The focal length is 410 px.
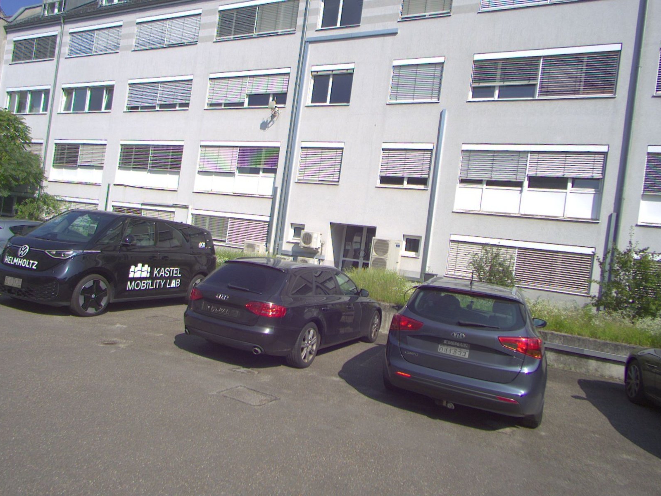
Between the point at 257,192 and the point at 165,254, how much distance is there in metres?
9.48

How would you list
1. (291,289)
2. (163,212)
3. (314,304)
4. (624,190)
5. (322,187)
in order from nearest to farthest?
(291,289) → (314,304) → (624,190) → (322,187) → (163,212)

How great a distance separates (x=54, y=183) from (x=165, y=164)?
609cm

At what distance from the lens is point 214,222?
18.3 meters

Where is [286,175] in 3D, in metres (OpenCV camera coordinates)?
(-1.83, -2.87, 16.86)

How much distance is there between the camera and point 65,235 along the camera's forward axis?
23.3 feet

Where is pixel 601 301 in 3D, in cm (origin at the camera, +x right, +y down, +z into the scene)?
(732, 139, 1130)

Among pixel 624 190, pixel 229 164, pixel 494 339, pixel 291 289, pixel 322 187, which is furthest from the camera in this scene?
pixel 229 164

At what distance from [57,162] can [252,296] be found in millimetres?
23591

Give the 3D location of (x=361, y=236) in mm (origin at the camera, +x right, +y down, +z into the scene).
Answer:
(1506, -563, 20289)

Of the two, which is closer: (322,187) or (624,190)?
(624,190)

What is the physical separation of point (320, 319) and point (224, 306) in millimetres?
1374

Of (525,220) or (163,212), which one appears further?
(163,212)

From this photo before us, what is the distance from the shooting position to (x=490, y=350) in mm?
4143

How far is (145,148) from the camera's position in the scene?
20.1m

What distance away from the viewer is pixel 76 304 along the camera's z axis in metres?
6.70

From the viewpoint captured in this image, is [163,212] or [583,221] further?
[163,212]

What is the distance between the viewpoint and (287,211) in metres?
16.8

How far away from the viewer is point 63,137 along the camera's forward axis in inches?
882

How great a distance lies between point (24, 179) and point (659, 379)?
79.4 ft

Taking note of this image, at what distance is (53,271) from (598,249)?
1420cm

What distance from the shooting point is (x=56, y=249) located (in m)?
6.59

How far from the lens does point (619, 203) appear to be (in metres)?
12.7
